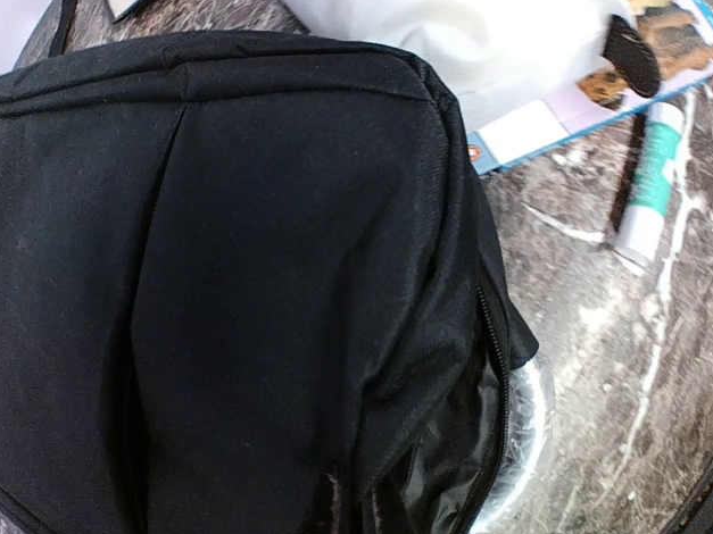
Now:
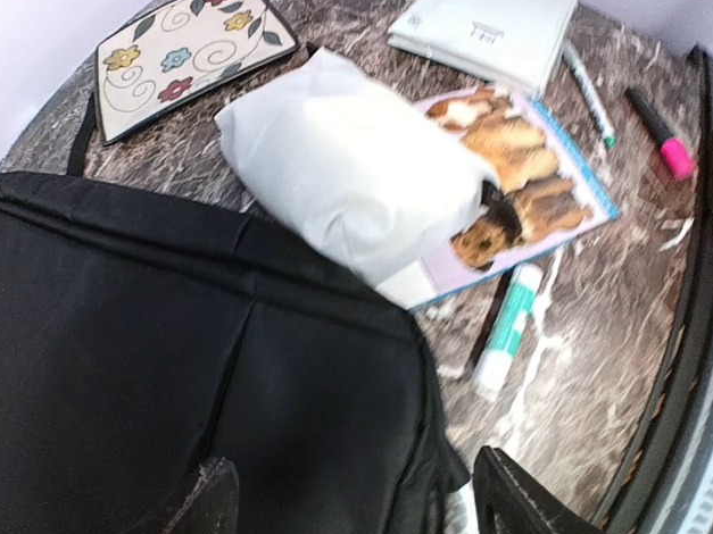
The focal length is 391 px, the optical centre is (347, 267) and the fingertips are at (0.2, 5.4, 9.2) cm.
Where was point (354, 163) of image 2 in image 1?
out of view
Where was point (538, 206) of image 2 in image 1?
[661, 37]
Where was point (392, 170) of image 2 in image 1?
out of view
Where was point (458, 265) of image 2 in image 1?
[584, 100]
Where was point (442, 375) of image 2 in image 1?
[580, 239]
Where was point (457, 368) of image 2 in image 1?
[596, 231]
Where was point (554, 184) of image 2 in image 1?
[673, 16]
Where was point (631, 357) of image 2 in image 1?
out of view
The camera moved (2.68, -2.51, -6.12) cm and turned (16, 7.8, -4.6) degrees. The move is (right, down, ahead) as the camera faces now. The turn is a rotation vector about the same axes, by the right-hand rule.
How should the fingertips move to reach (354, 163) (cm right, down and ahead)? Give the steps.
Same point in image 1: out of view, so can't triangulate
Depth ≈ 20.7 cm
Right of the camera ≈ 0.4 cm
Down from the camera ≈ -5.7 cm
From the fingertips = (right, down, depth) − fingertips = (0.4, -5.7, 20.7) − (0.2, 5.4, 9.2) = (0.2, -11.1, 11.5) cm
Between the fingers? no
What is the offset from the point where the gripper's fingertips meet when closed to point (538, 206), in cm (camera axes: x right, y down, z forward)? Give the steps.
Same point in image 1: (661, 37)
Lens distortion: too large to triangulate
Depth ≈ 26.1 cm
Right of the camera ≈ 14.0 cm
Down from the camera ≈ -4.5 cm
From the fingertips = (right, down, depth) − fingertips = (14.0, -4.5, 26.1) − (0.2, 5.4, 9.2) = (13.8, -9.9, 16.9) cm
Between the fingers? no
